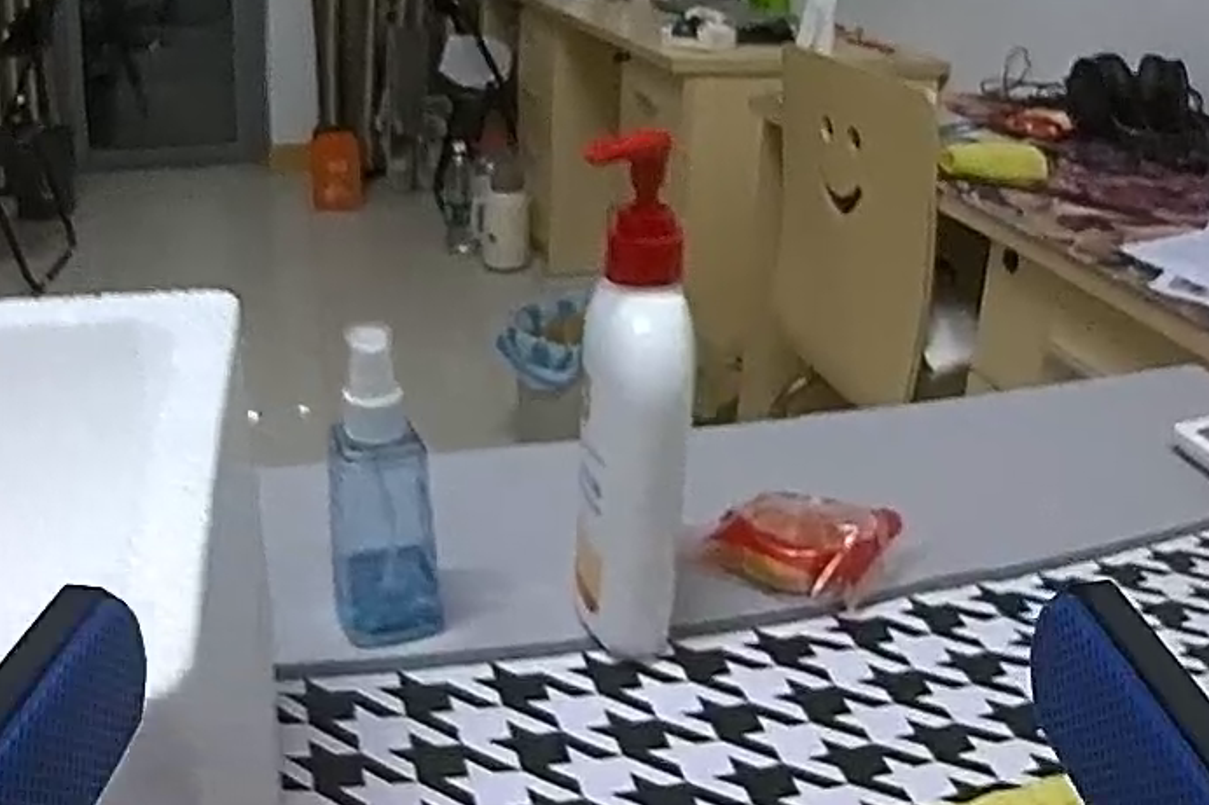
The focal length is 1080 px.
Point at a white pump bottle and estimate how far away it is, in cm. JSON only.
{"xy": [633, 440], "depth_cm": 36.7}
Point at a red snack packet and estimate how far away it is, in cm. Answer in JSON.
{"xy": [802, 540], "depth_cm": 44.1}
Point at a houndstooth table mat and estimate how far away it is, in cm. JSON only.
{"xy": [577, 739], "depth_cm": 35.6}
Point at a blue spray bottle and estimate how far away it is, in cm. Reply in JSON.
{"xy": [386, 512], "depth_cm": 38.5}
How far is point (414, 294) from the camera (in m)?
2.71
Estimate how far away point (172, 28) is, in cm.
362.3
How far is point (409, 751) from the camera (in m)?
0.35
